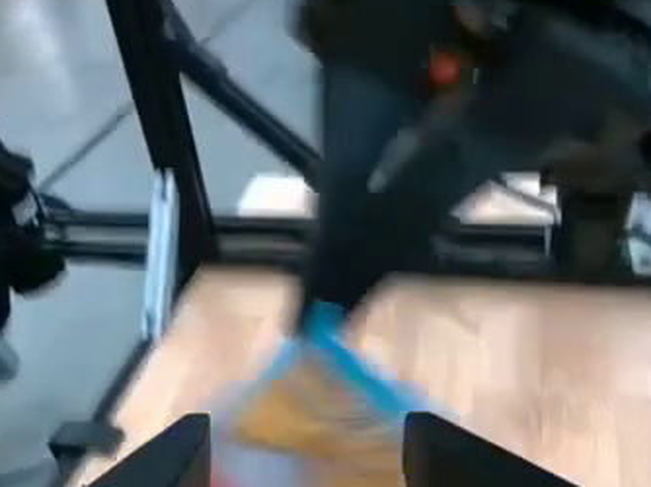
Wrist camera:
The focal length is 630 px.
Q: Need the left-right offset of the packet wrt the fingertips.
A: 6 millimeters right
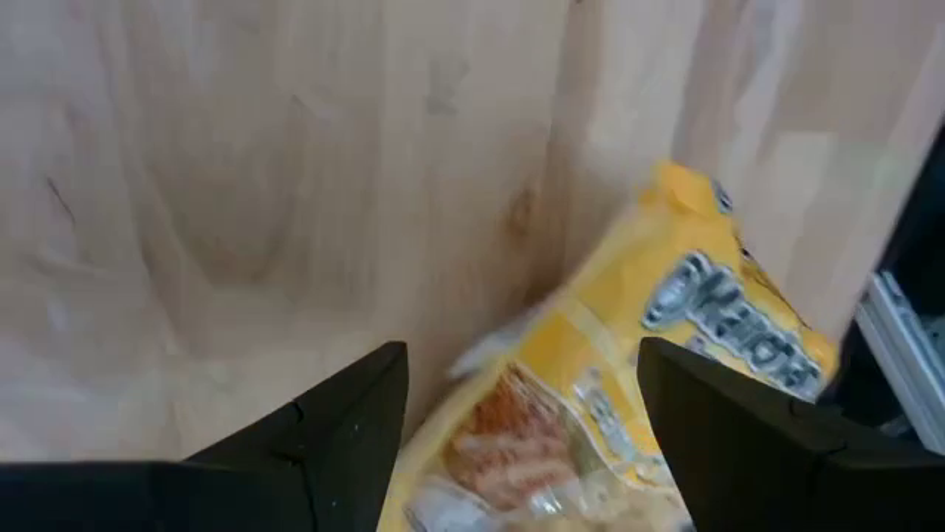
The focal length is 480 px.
Q: Need the left-right offset of the yellow ramen packet wrt the fingertips.
A: 4 millimeters right
